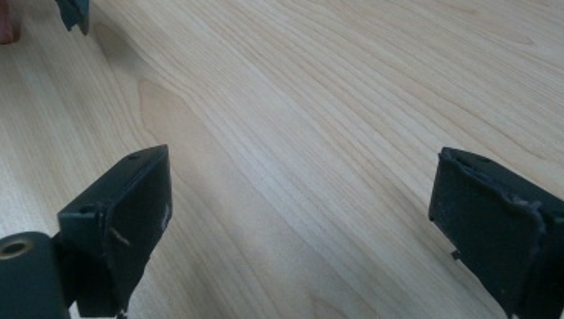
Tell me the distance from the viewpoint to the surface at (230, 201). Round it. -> Roughly 13 centimetres.
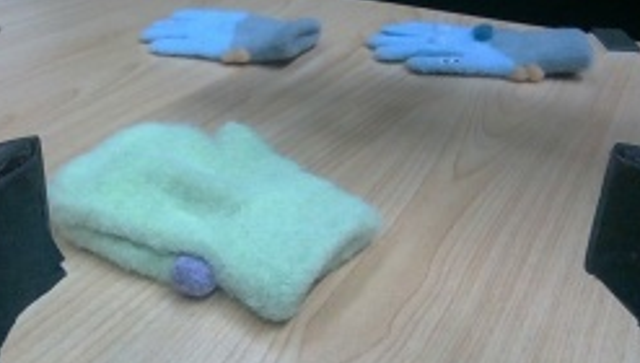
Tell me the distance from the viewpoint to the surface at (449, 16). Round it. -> Roughly 47 centimetres.
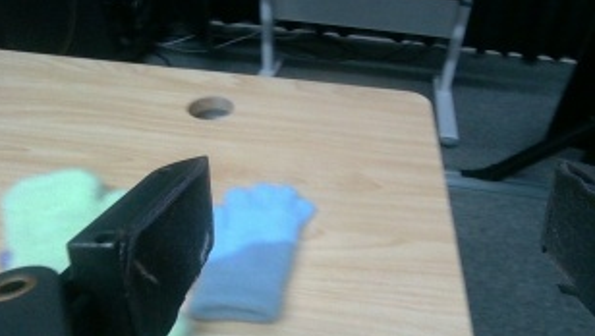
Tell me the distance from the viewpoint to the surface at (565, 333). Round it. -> Roughly 89 centimetres.
